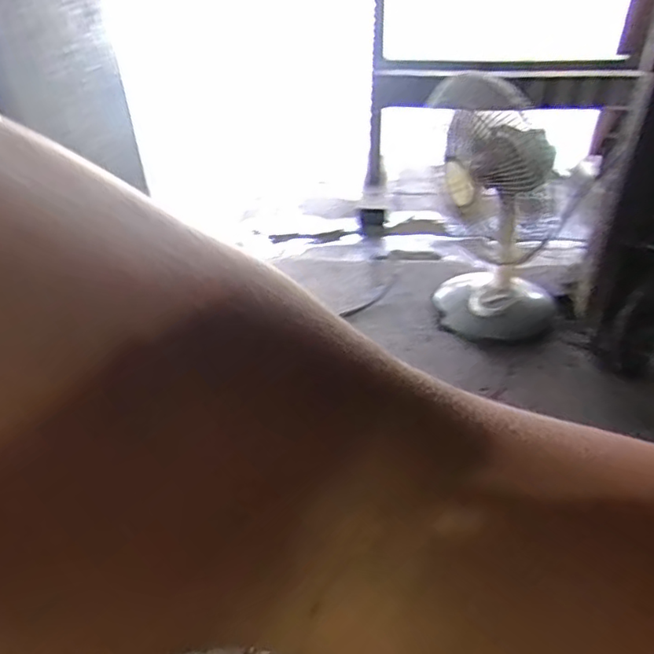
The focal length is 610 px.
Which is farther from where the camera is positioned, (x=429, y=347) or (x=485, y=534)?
(x=429, y=347)

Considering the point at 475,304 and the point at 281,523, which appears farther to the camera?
the point at 475,304

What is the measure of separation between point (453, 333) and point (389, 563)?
5.066ft

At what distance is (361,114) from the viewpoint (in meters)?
2.784

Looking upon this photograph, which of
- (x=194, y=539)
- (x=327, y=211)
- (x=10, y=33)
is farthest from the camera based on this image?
(x=327, y=211)

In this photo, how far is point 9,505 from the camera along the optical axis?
101mm

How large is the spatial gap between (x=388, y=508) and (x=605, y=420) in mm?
1380

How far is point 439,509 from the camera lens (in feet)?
0.389

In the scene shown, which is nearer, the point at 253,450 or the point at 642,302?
the point at 253,450

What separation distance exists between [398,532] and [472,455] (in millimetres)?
22

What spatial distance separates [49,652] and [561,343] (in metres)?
1.691

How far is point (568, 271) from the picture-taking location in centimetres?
191.6

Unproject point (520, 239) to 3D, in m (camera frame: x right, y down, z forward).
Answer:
(0.818, -0.370, 2.583)

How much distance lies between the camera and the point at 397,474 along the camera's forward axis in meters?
0.121

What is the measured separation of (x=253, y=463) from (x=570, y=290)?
1.724 m

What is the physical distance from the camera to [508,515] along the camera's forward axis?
11.6 cm

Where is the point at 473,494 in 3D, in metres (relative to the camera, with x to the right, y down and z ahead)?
(0.028, 0.032, 0.118)

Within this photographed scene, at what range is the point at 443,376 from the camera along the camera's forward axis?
1529mm

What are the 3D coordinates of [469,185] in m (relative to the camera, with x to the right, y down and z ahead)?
(0.324, -0.323, 1.392)

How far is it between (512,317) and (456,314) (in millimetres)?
150

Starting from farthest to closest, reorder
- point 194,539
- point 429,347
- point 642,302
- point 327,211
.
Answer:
1. point 327,211
2. point 429,347
3. point 642,302
4. point 194,539

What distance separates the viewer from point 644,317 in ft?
4.240

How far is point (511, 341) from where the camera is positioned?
1605 millimetres
